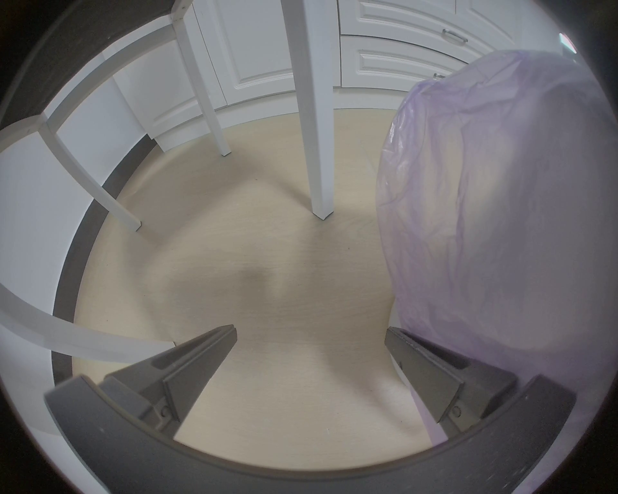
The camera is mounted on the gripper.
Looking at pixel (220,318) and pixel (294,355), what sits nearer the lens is pixel (294,355).
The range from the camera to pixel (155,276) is 254mm.
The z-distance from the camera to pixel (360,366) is 167mm.
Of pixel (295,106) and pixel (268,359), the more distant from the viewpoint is pixel (295,106).
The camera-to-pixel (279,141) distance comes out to 412mm.
